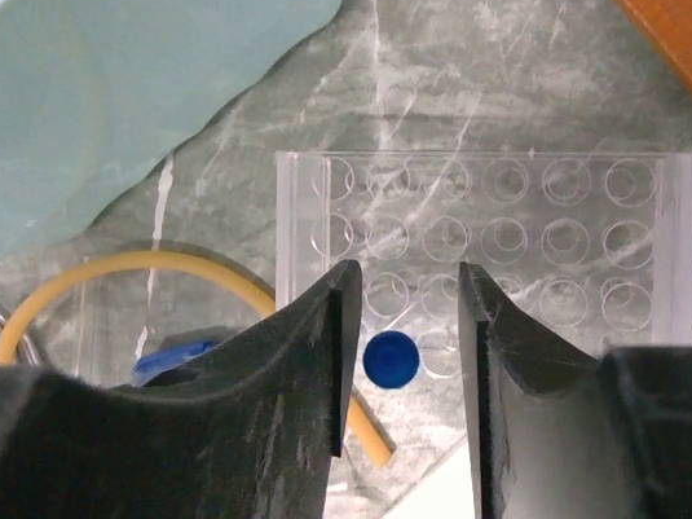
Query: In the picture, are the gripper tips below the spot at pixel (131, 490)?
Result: No.
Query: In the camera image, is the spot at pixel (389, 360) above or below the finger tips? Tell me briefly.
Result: In the camera image, the spot at pixel (389, 360) is below the finger tips.
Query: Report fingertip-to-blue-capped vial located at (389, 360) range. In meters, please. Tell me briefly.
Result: Something like 0.022 m.
